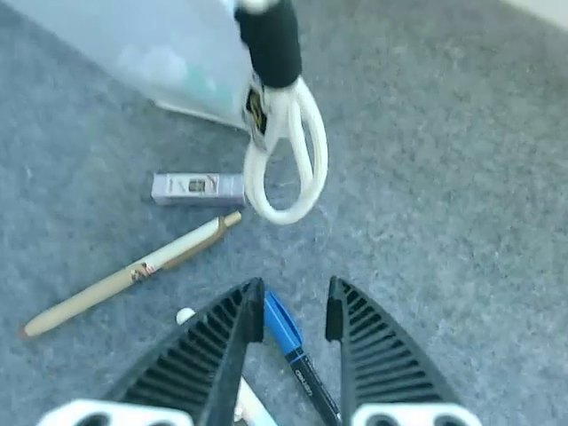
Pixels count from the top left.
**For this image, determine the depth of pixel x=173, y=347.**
9.3 centimeters, roughly.

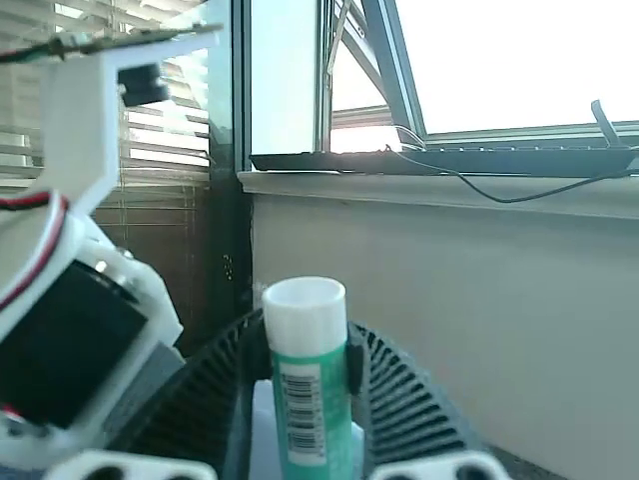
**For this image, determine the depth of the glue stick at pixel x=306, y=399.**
11.4 centimeters, roughly.

